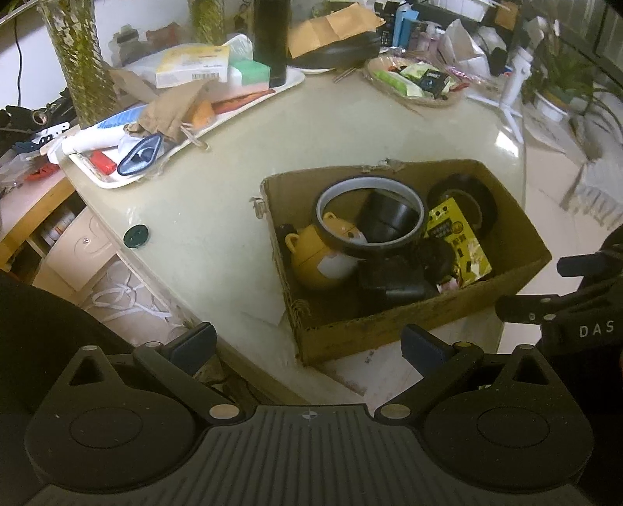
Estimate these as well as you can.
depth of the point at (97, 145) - 33.0 cm
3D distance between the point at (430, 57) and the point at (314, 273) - 68.0 cm
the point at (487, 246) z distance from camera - 26.5 cm
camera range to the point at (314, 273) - 21.0 cm
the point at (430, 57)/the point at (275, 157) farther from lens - the point at (430, 57)
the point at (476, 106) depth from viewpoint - 52.5 cm
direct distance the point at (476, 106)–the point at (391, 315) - 63.6 cm
